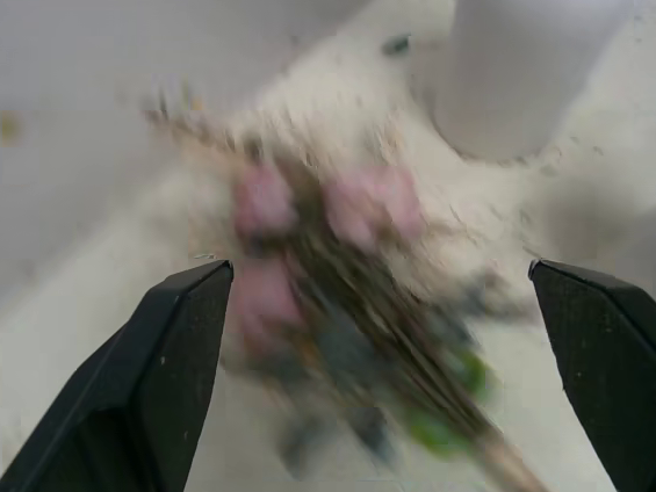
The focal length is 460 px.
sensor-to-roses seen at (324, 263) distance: 7.6 inches.
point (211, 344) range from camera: 3.6 inches.
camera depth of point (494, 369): 8.7 inches.
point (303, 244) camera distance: 7.4 inches.
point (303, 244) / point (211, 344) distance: 4.0 inches.
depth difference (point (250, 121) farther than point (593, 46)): 3.9 inches.
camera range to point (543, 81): 8.4 inches.
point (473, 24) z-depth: 8.2 inches.
